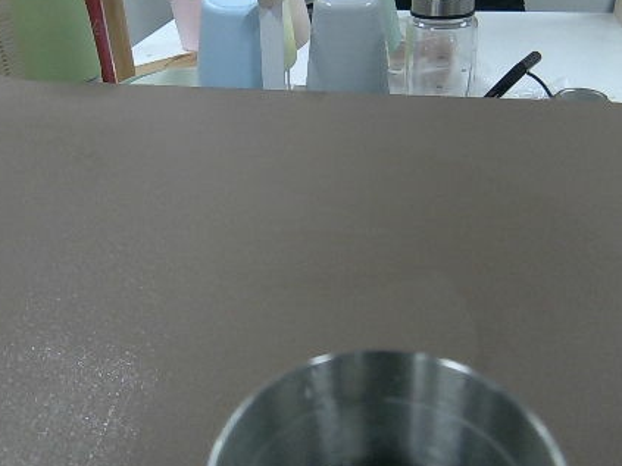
> I'd like the distance from the camera to pixel (x=534, y=368). Use inches.
10.7 inches
> Can you tell how far pixel (x=244, y=340) is from the camera, in inches?
11.5 inches
> Depth comparison between pixel (x=316, y=410) and pixel (x=416, y=152): which is farther?
pixel (x=416, y=152)
> Estimate the true distance between pixel (x=316, y=410) and pixel (x=416, y=152). Use inches.
13.7 inches
> Tell me how far into the scene pixel (x=534, y=427) sits, measured from the camera. Use inches.
3.8 inches
> What's the z-distance of pixel (x=97, y=27) from the camera, in inches?
27.5 inches
> Say the depth of pixel (x=612, y=299). Use inches.
12.0 inches
> Roughly how far is pixel (x=97, y=27) from pixel (x=534, y=368) in the actual scene, in inches?
23.2 inches
